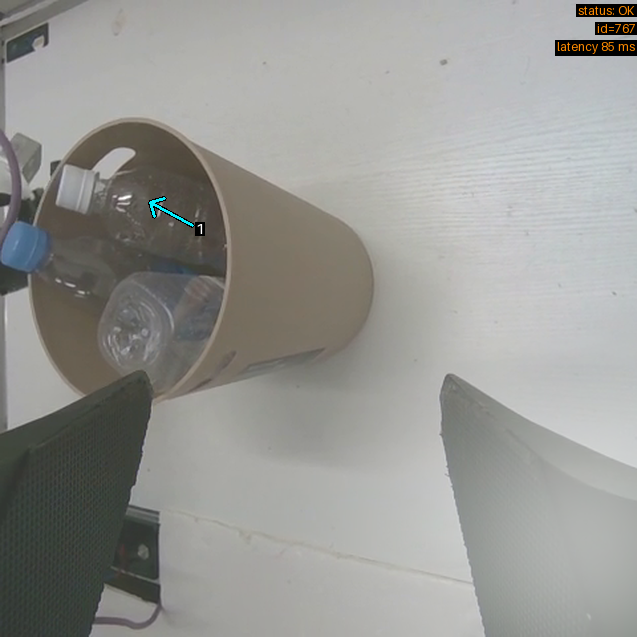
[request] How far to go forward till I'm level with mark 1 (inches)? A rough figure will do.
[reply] 9 inches.
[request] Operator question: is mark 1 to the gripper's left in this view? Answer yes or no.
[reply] Yes.
